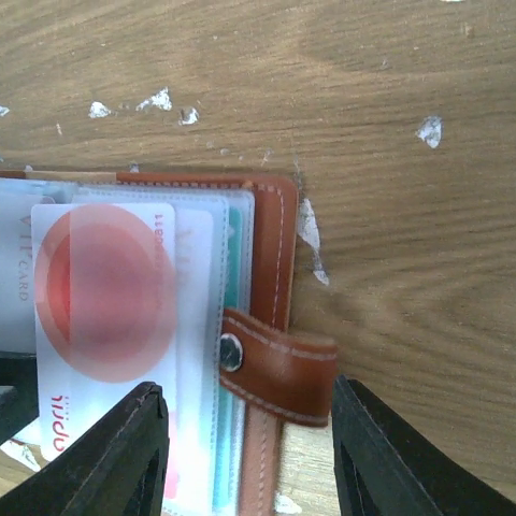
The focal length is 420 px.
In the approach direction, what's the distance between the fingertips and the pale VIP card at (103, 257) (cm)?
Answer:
3.7 cm.
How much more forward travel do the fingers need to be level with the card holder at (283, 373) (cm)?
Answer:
About 0.7 cm.
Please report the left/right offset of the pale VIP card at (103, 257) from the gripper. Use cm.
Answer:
Approximately 4.2 cm to the left.
